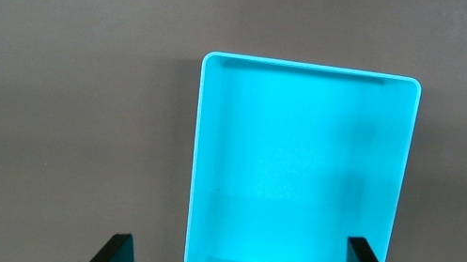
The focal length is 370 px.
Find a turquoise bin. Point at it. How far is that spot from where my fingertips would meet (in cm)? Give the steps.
Where the fingertips would meet: pixel (243, 244), depth ≈ 16.4 cm
Turquoise bin: pixel (301, 147), depth ≈ 49.7 cm
Ahead = object depth - fingertip depth = 49.7 - 16.4 = 33.3 cm
Right of the fingertips ≈ 5.7 cm
Down from the fingertips ≈ -1.1 cm
Straight-line distance = sqrt(ahead^2 + right^2 + down^2) = sqrt(33.3^2 + 5.7^2 + (-1.1)^2) = 33.8 cm
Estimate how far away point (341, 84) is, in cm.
48.5
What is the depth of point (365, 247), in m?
0.135
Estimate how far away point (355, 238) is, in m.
0.141
